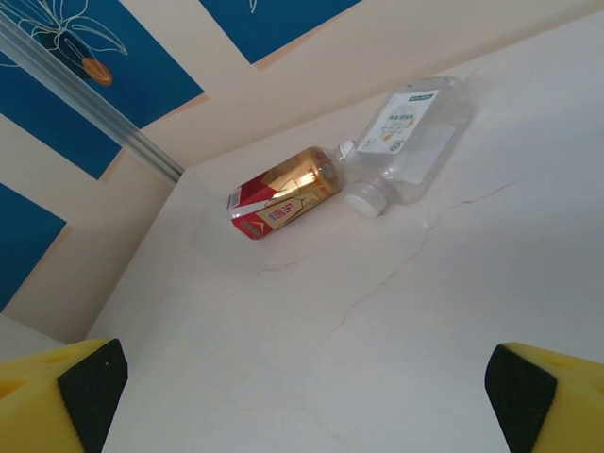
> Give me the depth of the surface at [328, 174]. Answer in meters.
Somewhere near 0.439 m.
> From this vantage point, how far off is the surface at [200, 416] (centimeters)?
That's 38.9 cm.
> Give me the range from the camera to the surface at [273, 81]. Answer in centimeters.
Estimated at 59.7 cm.
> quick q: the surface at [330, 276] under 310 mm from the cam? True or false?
false
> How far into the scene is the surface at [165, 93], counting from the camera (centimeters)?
About 70.0 cm from the camera.
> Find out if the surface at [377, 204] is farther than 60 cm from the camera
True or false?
false
